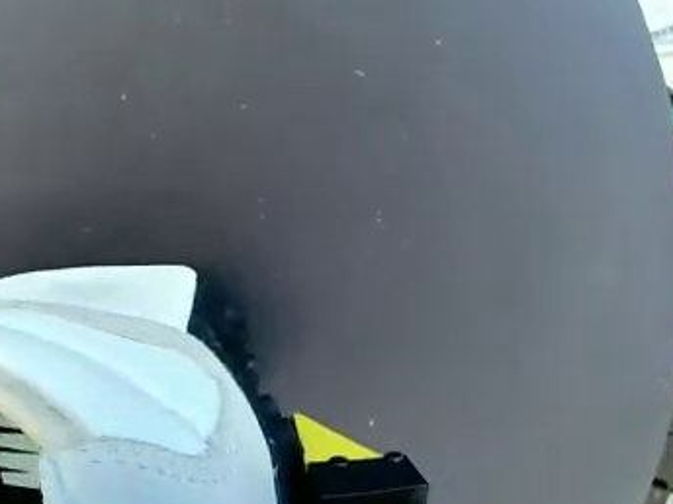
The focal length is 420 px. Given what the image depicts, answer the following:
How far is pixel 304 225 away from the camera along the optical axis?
14.6 centimetres

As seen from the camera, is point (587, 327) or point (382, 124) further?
point (587, 327)

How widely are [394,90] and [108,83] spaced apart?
0.111m

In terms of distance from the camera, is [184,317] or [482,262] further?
[482,262]

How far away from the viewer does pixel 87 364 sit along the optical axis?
0.059m

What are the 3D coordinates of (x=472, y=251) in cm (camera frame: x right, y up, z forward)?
(5.7, 0.1, 16.5)

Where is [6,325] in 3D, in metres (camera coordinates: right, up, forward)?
(-0.060, -0.014, 0.058)

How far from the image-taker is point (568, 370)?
0.602 feet

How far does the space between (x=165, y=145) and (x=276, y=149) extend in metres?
0.040

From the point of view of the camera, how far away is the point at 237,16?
0.140 metres

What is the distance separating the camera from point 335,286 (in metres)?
0.149

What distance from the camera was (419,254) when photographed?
0.158 meters

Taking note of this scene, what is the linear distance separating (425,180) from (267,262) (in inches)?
2.74

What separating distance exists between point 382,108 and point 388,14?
0.047 meters

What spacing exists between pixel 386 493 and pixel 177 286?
7.7 centimetres

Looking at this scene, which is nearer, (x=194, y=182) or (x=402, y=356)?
(x=194, y=182)

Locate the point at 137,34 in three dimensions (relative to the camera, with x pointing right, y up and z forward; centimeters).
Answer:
(-7.2, 8.6, 13.0)

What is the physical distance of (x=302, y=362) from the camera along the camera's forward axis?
14.5 cm

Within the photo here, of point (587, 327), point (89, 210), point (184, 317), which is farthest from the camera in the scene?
point (587, 327)

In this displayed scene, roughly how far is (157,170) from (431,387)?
134 mm

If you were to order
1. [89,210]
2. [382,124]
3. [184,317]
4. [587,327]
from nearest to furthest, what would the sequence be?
1. [184,317]
2. [89,210]
3. [382,124]
4. [587,327]

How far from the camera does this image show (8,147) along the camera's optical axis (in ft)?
0.379

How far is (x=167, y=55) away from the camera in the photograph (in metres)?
0.133
